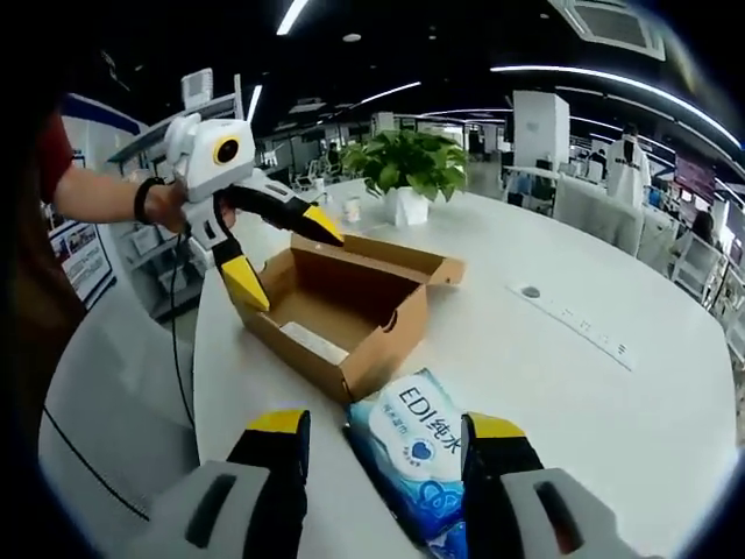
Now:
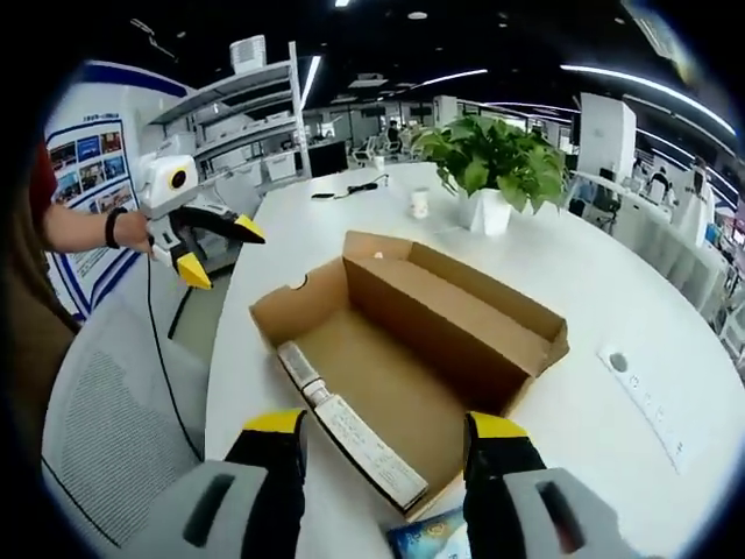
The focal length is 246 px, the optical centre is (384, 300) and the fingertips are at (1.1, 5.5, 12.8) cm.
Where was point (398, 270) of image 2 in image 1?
[332, 252]
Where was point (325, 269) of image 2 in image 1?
[279, 257]
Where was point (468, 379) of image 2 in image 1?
[384, 306]
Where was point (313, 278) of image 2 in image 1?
[271, 264]
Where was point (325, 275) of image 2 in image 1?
[279, 261]
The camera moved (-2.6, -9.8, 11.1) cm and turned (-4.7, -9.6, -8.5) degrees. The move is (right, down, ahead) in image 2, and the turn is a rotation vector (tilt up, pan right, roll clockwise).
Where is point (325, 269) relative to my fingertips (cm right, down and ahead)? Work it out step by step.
Match in image 1: (279, 257)
Lens distortion: too large to triangulate
Depth ≈ 33.5 cm
Right of the camera ≈ -8.2 cm
Down from the camera ≈ -4.3 cm
Offset = (right, down, depth) − fingertips = (-8.2, -4.3, 33.5) − (1.1, 5.5, 12.8) = (-9.3, -9.8, 20.7) cm
Between the fingers? no
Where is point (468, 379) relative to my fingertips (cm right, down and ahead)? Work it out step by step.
Match in image 1: (384, 306)
Lens distortion: small
With the camera's turn undone = (384, 306) rotated by (4.7, 9.6, 8.5) degrees = (426, 289)
Shift in y = 289 − 379 = -90 px
Pixels from centre = 289 − 300 = -11 px
Depth = (focal length × move down − pixels from centre × move ahead) / shift = (246 × (-9.8) − (-11) × 11.1) / (-90) = (-2410.8 − (-122.1)) / (-90) = -2288.7 / (-90) = 25.4 cm
Right of the camera ≈ 9.4 cm
Down from the camera ≈ 8.8 cm
Offset = (right, down, depth) − fingertips = (9.4, 8.8, 25.4) − (1.1, 5.5, 12.8) = (8.3, 3.3, 12.6) cm
Between the fingers? no
